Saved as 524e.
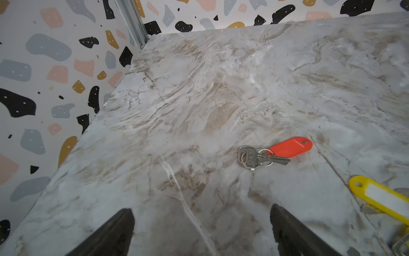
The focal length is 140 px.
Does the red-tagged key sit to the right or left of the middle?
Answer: Right.
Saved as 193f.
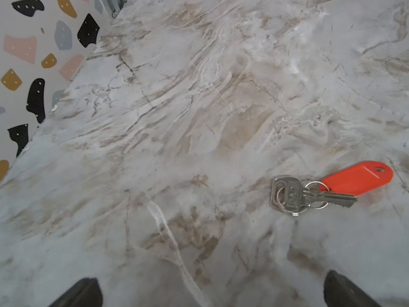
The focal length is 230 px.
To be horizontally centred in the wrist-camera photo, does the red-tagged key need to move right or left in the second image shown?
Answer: Left.
